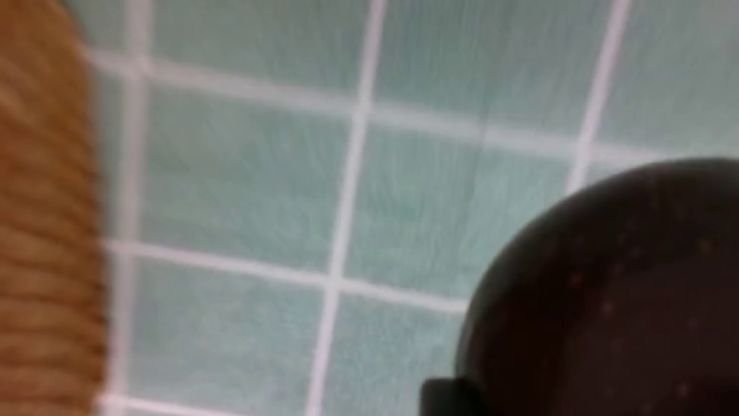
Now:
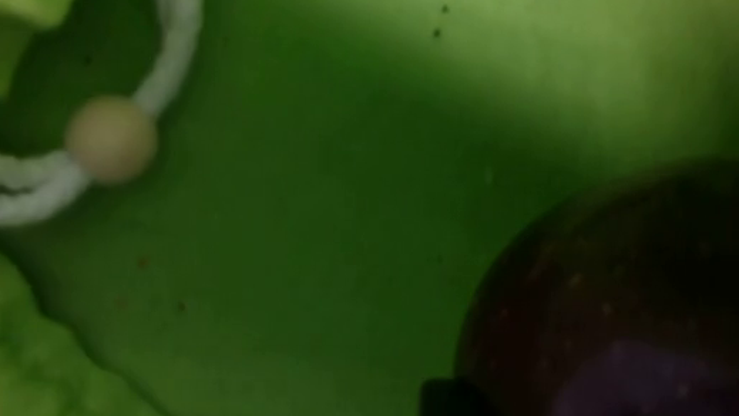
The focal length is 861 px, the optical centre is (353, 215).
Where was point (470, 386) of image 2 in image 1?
on the gripper
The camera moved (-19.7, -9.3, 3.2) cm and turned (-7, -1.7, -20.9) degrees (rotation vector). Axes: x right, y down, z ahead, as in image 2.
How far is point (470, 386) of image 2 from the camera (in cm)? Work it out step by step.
Match in image 1: it moves with the camera, so can't triangulate
Estimated depth ~ 11.1 cm
